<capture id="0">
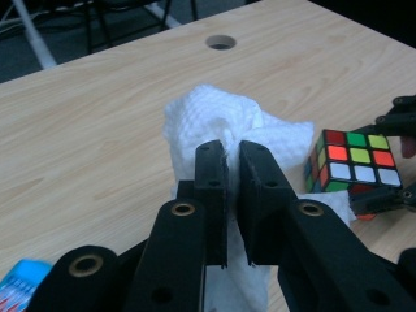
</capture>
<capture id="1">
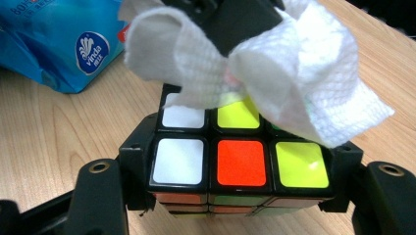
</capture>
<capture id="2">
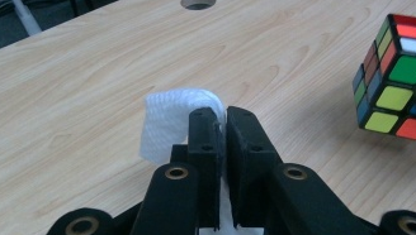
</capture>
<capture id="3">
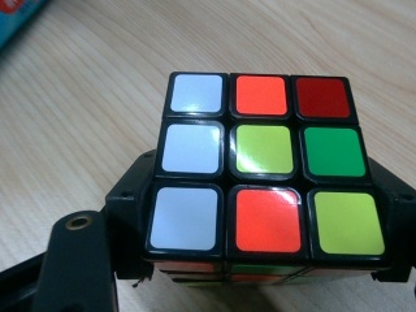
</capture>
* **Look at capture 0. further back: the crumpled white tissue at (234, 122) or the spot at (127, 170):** spot at (127, 170)
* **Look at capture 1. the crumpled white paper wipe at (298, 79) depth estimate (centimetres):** 6
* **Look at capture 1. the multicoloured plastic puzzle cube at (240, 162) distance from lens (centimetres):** 7
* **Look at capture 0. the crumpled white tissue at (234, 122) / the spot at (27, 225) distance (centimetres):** 23
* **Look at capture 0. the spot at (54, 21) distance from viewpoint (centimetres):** 175
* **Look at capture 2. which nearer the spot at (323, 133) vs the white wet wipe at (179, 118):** white wet wipe at (179, 118)
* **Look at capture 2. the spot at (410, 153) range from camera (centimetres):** 22
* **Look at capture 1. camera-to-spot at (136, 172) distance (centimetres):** 7
